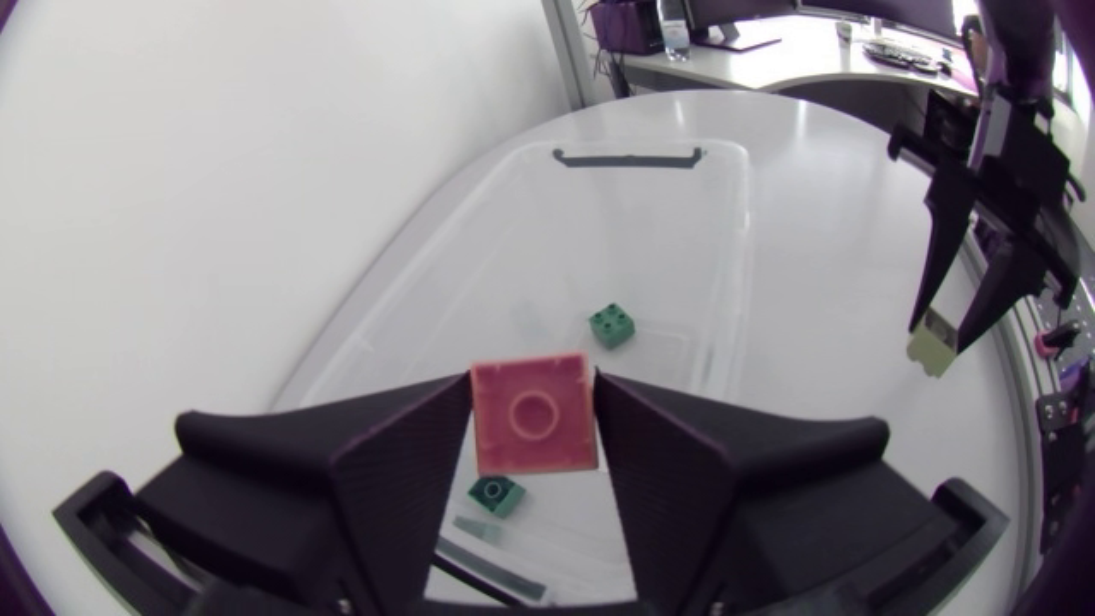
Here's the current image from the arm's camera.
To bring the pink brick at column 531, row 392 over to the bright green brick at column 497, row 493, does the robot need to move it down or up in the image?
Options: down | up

down

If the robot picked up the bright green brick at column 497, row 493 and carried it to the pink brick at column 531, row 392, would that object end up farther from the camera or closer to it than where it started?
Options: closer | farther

closer

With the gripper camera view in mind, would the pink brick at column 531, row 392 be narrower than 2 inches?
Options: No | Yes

Yes

